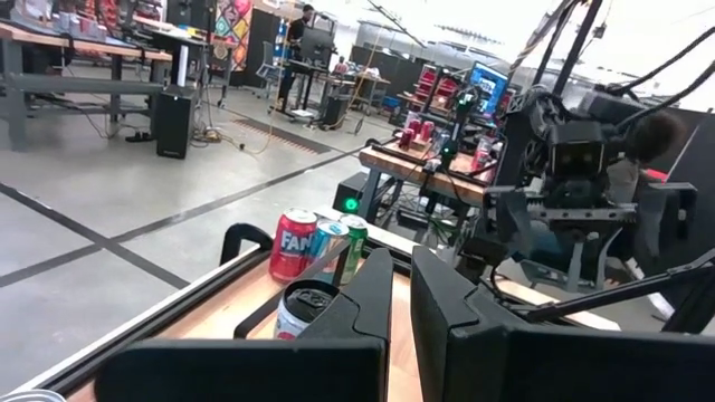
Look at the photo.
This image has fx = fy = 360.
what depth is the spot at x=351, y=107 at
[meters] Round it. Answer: 6.1 meters
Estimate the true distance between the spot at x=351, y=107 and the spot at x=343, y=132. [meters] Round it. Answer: 0.4 meters
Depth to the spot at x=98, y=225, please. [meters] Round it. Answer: 2.2 meters
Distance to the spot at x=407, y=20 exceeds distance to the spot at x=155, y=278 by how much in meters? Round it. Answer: 3.2 meters
